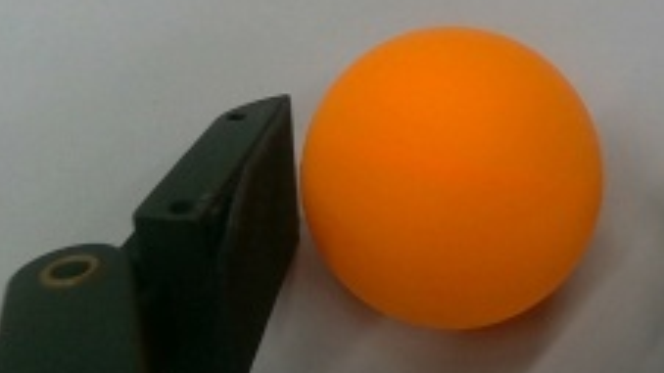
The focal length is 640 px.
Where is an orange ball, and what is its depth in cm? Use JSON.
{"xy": [453, 177], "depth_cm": 7.2}
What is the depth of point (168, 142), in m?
0.113
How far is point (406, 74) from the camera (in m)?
0.076
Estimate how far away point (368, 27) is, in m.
0.124
